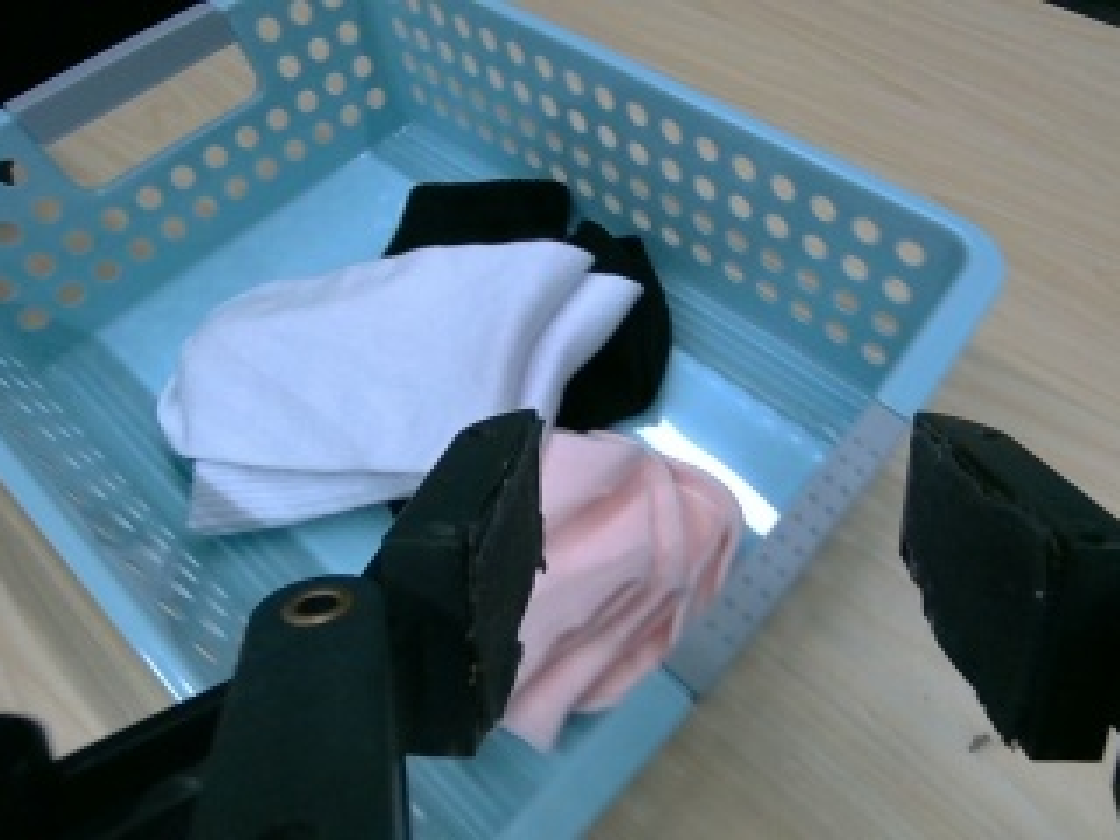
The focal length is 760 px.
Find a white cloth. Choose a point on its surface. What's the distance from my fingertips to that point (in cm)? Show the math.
Where the fingertips would meet: at (717, 463), depth ≈ 11.2 cm
White cloth: at (351, 362), depth ≈ 25.4 cm
Ahead = object depth - fingertip depth = 25.4 - 11.2 = 14.2 cm
Right of the fingertips ≈ -11.1 cm
Down from the fingertips ≈ -2.6 cm
Distance = √(ahead² + right² + down²) = √(14.2² + (-11.1)² + (-2.6)²) = 18.2 cm
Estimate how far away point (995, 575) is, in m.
0.077
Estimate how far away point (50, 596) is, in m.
0.250
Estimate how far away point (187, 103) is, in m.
0.394
